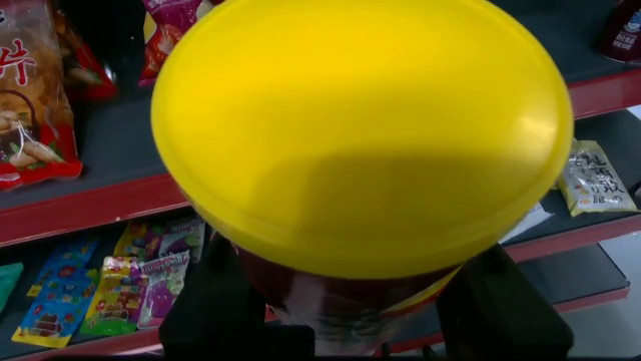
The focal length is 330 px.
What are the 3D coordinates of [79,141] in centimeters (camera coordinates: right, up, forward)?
(-28.7, 5.1, 38.5)

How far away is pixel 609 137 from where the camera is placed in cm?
79.7

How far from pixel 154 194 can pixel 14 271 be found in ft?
2.47

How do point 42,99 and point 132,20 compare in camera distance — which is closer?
point 42,99

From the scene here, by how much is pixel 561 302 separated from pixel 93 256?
1.31m

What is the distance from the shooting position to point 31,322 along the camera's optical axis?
718mm

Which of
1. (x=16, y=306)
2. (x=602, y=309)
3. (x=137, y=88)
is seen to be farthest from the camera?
(x=602, y=309)

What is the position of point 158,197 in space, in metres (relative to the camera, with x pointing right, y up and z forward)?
(-0.168, -0.012, 0.338)

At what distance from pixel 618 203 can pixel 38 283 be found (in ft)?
4.33

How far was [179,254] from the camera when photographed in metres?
0.71

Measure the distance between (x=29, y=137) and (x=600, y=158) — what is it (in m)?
1.05

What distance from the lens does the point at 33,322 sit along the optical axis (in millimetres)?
718

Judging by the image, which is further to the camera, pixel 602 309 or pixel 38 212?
pixel 602 309

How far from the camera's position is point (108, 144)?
0.37 meters

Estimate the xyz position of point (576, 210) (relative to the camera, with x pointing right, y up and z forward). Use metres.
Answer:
(0.543, -0.053, 0.690)

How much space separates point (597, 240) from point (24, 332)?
126.5 cm

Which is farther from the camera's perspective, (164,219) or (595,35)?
(164,219)

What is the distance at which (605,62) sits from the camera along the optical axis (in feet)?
1.18

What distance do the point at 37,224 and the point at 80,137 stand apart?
0.361 ft

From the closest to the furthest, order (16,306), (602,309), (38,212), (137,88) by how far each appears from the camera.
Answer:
1. (38,212)
2. (137,88)
3. (16,306)
4. (602,309)

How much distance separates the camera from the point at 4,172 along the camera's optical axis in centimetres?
34.2

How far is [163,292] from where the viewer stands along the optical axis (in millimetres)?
680

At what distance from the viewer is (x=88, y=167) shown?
1.153 feet
